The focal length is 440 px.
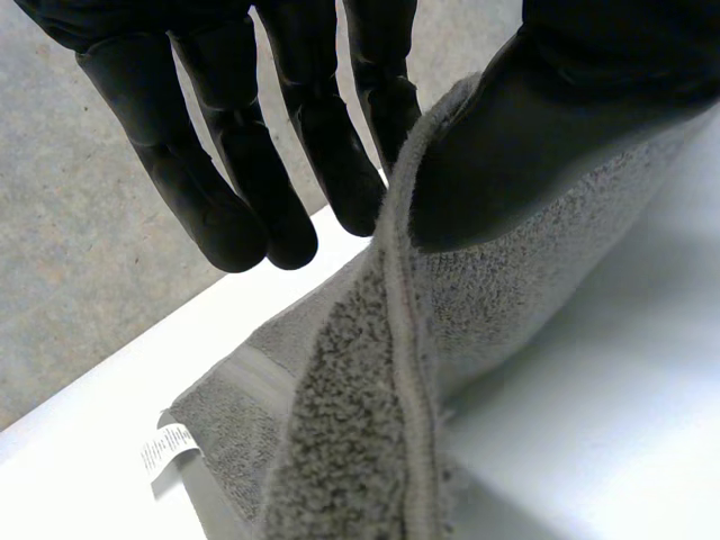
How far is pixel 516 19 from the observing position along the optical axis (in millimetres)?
1020

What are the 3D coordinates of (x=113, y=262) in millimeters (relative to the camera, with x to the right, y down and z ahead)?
(-381, -17, 673)

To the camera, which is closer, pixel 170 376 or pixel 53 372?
pixel 170 376

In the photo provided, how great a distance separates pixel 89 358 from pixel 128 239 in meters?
0.193

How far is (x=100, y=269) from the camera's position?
0.667 m

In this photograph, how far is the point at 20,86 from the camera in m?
0.594

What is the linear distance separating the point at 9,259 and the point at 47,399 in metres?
0.212

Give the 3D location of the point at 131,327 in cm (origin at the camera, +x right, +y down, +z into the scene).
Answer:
(-36.5, 8.6, 69.6)

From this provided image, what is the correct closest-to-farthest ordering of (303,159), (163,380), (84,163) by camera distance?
(163,380) < (84,163) < (303,159)

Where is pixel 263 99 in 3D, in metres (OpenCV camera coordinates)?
(-0.168, -0.300, 0.758)

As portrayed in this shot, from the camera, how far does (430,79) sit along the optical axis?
0.923m

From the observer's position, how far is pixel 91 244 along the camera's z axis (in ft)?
2.156

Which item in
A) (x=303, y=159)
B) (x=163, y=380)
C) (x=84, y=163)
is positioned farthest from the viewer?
(x=303, y=159)

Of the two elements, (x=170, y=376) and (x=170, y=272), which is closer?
(x=170, y=376)

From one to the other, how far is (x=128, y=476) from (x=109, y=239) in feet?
1.314

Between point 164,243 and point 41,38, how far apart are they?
0.319 meters

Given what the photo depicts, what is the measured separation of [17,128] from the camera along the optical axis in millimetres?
598

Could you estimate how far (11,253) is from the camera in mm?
611

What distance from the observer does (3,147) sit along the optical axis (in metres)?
0.593

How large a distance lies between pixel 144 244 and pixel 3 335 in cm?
22.4

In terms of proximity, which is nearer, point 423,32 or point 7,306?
point 7,306

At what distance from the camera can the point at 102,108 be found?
645 millimetres

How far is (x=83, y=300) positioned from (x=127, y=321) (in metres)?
0.068
